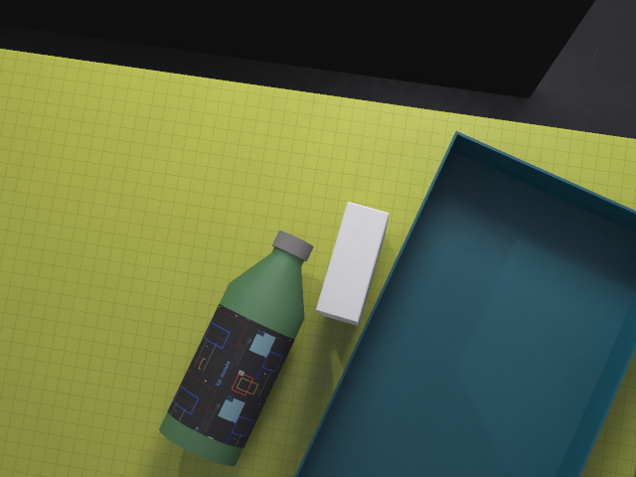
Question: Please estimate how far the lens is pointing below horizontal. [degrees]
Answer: 82

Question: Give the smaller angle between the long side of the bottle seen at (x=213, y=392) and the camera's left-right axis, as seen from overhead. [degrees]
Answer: 65

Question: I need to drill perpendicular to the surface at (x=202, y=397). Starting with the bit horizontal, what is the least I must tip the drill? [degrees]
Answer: 74

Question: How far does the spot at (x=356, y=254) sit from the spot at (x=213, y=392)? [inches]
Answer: 6

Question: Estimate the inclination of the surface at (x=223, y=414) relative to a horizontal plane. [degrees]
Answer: 19

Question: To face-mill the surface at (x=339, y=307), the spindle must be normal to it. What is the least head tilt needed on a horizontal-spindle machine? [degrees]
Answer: 90

